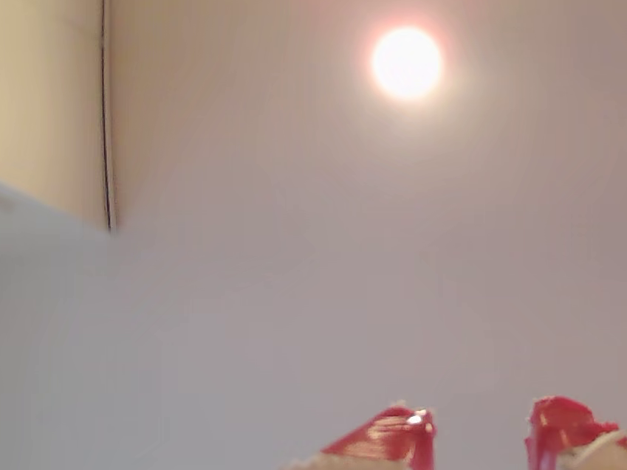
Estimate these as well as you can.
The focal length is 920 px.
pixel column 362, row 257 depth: 699 mm
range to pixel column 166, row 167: 766 mm
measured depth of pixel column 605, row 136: 644 mm
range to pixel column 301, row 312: 711 mm
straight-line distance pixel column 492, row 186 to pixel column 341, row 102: 139 mm
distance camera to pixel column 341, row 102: 716 mm
